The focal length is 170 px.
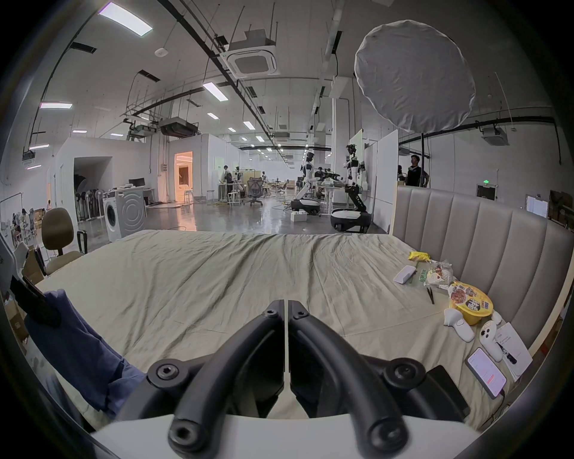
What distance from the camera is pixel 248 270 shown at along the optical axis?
0.614 metres

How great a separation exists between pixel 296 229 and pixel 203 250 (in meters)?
2.364

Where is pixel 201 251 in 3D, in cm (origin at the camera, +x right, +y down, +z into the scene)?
(-42.0, 10.6, 76.7)

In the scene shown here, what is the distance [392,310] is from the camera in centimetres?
39.0

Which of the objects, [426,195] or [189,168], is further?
[189,168]

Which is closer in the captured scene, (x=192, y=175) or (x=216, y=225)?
(x=216, y=225)

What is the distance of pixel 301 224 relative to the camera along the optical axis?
333.0 cm

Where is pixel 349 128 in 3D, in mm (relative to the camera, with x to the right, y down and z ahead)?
(2240, -3637, 5134)

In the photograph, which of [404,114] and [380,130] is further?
[380,130]

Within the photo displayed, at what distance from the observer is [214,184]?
677.1cm

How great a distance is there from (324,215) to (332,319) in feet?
12.563

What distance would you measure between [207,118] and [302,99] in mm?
4272

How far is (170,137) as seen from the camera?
5.909 m

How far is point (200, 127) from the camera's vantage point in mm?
6178

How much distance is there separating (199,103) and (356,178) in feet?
23.582

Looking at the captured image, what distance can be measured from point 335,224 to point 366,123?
558.3 cm

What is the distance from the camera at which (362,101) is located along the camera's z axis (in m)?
5.242

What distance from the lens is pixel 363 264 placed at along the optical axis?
668mm

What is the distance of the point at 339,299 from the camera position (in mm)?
460

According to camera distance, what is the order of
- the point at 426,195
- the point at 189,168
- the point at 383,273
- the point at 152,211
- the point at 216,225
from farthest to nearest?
the point at 189,168, the point at 152,211, the point at 216,225, the point at 426,195, the point at 383,273

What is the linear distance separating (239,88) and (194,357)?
6432 millimetres

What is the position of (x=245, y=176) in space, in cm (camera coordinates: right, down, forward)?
(-166.3, -210.4, 641.0)

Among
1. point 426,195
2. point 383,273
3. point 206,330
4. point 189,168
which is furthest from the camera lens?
point 189,168
